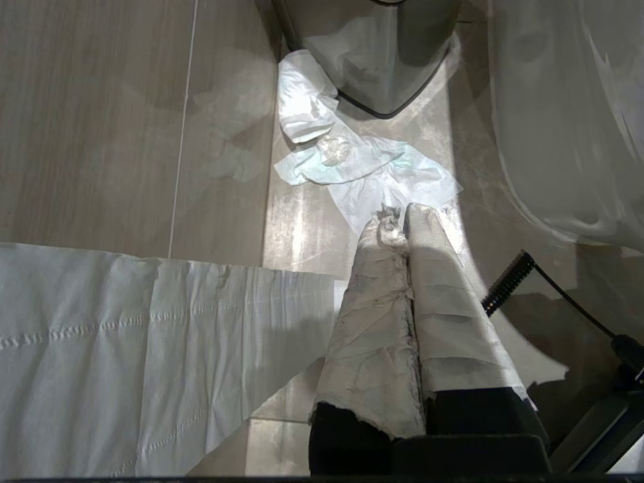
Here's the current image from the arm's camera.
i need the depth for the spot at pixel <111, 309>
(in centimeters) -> About 14.5 cm
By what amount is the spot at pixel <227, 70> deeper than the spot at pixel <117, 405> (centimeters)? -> About 33.3 cm
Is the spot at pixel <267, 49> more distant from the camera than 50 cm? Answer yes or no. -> Yes
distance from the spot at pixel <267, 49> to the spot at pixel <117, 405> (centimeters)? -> About 57.1 cm
